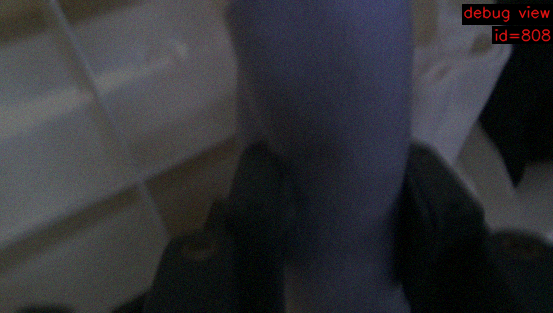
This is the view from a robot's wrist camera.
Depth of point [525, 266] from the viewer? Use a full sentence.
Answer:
From the lens, point [525, 266] is about 6.4 cm away.
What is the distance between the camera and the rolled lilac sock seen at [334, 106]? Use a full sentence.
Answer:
The rolled lilac sock seen at [334, 106] lies at roughly 7.8 cm from the camera.
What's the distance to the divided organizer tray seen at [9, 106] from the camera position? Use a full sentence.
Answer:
The depth of the divided organizer tray seen at [9, 106] is 14.5 cm.
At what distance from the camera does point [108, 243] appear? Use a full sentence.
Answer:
Point [108, 243] has a depth from the camera of 15.4 cm.
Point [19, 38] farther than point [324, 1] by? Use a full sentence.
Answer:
Along the optical axis, point [19, 38] is offset behind point [324, 1] by 7.4 cm.
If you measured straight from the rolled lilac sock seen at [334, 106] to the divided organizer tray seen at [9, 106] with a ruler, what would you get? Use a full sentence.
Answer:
The rolled lilac sock seen at [334, 106] and the divided organizer tray seen at [9, 106] are 11.6 cm apart.
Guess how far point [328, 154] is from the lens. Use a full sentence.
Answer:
The distance from the camera to point [328, 154] comes out to 8.2 cm.
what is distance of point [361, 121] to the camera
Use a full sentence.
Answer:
In this image, the depth of point [361, 121] is roughly 7.9 cm.
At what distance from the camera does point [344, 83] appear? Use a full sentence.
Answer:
In this image, the depth of point [344, 83] is roughly 7.6 cm.
